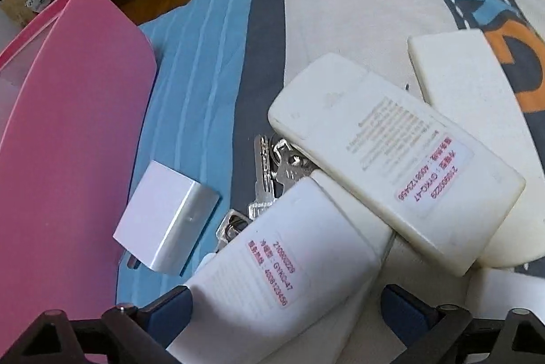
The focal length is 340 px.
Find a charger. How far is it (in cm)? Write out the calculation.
Pixel: (166, 217)
Endpoints: (141, 263), (186, 176)
Size in pixels = sqrt((186 - 141)^2 + (263 - 176)^2) = 98 px
Actual size: about 5.6 cm
Distance from the camera = focal length * actual size / size in pixels = 340 * 5.6 / 98 = 19.4 cm
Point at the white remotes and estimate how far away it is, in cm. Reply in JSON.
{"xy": [393, 159], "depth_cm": 13.7}
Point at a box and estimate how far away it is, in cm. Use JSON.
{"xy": [59, 154], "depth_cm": 17.1}
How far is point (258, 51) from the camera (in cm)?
22.4
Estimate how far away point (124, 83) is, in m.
0.225
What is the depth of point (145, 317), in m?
0.100
